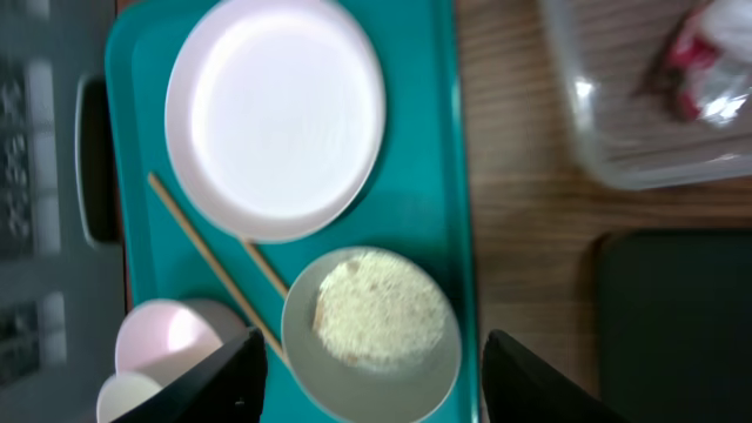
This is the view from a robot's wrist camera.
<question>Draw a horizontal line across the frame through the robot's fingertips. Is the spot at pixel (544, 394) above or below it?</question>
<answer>below</answer>
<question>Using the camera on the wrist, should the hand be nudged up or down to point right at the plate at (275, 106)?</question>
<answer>up</answer>
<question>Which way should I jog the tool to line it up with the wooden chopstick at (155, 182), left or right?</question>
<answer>left</answer>
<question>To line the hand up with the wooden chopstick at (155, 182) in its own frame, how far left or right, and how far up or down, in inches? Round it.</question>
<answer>left: 8 inches and down: 2 inches</answer>
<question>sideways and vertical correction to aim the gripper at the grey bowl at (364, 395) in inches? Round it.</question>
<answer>left: 0 inches and down: 6 inches</answer>
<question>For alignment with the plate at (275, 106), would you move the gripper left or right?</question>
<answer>left</answer>
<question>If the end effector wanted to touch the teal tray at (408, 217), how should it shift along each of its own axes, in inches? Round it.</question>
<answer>right: 1 inch, down: 2 inches and forward: 7 inches</answer>
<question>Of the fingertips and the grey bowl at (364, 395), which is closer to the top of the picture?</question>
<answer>the fingertips</answer>
